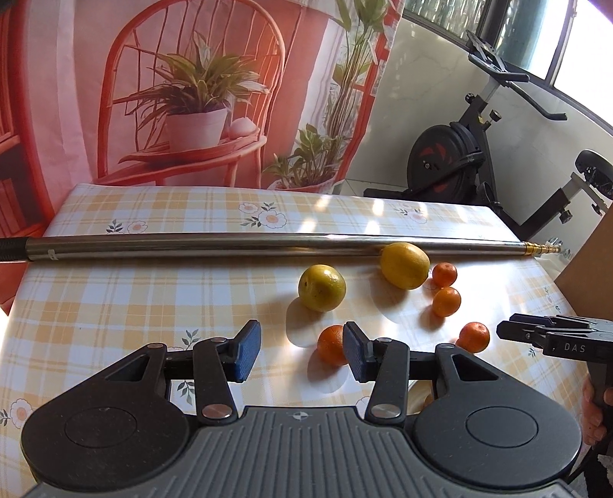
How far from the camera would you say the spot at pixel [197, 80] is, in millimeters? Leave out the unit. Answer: 432
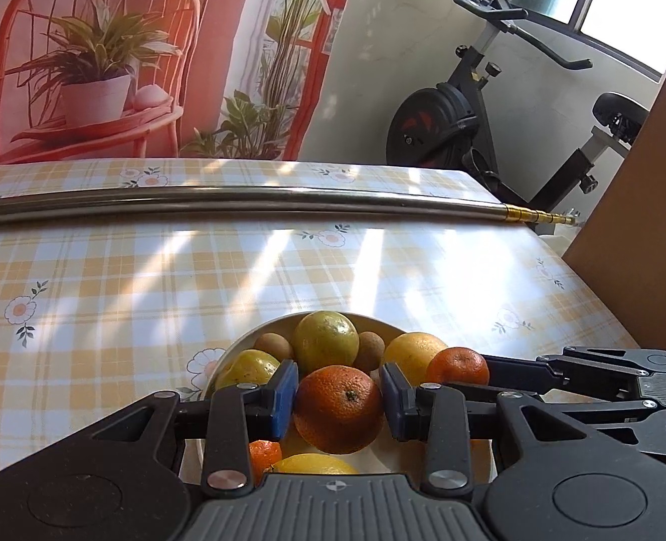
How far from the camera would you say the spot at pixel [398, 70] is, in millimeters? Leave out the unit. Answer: 1450
